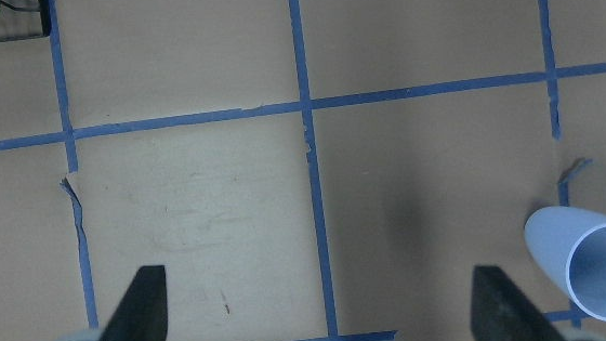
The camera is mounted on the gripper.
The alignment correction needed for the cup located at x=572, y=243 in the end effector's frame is 222 millimeters right and 85 millimeters down.
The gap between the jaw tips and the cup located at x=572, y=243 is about 333 millimeters.
